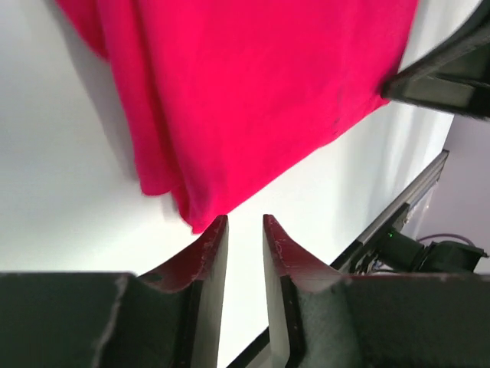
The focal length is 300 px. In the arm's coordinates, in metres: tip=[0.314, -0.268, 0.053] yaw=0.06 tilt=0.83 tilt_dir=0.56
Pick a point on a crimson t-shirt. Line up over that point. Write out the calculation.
Crimson t-shirt: pixel (253, 92)
Where the gripper would land: (210, 200)
Offset right in the picture ≈ 0.033 m
Offset up in the picture ≈ 0.054 m
Picture right, in the arm's axes = (cos(yaw), sin(yaw)) = (cos(0.06), sin(0.06)) = (0.998, 0.060)
Picture up, in the arm's axes = (-sin(yaw), cos(yaw)) = (-0.060, 0.998)
Move = offset right * picture right + offset up * picture up = 0.033 * (0.998, 0.060) + 0.054 * (-0.060, 0.998) = (0.030, 0.056) m
Goal = tip + move = (0.314, -0.268) + (0.030, 0.056) = (0.344, -0.212) m
Length of the move = sqrt(0.030^2 + 0.056^2) = 0.064 m
Already lined up (within 0.02 m)? 0.064 >= 0.02, so no
